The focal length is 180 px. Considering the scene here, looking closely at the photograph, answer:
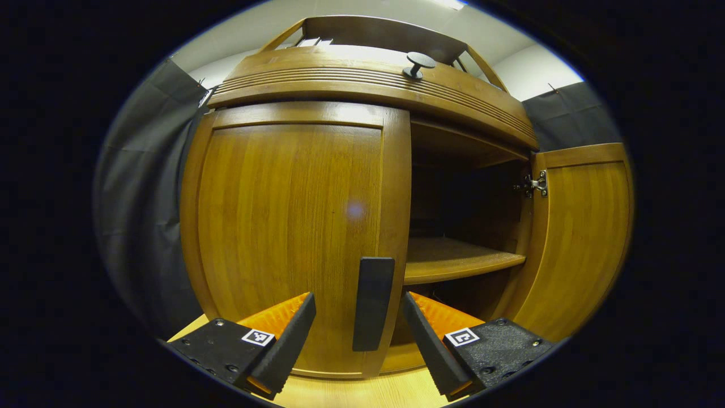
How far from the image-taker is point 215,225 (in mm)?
159

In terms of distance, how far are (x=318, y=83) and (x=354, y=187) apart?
0.151m

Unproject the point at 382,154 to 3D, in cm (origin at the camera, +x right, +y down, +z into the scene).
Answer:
(2.3, -6.3, 18.2)

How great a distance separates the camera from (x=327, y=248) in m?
0.180

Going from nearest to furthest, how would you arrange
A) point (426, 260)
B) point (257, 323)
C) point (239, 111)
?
point (257, 323) → point (239, 111) → point (426, 260)

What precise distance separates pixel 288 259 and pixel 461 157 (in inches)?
15.38

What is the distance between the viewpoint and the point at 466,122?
7.48 inches

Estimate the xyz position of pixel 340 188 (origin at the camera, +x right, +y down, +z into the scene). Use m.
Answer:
(-0.021, -0.021, 0.178)

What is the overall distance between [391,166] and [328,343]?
0.279m

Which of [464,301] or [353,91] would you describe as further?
[464,301]

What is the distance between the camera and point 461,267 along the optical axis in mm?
216

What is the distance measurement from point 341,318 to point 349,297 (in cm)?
4.1

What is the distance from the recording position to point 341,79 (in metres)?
0.166

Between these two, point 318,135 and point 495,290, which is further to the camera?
point 495,290

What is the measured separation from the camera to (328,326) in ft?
0.602

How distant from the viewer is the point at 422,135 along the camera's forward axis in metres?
0.239

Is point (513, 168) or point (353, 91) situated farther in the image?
point (513, 168)

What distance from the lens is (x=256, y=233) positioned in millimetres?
168

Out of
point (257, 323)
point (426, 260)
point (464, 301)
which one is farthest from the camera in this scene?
point (464, 301)

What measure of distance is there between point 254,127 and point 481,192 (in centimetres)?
47.2

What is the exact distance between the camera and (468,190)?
42.5 cm

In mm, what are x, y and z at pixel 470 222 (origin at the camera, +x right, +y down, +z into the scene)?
(287, 43, 410)

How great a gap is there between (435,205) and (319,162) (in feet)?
1.566
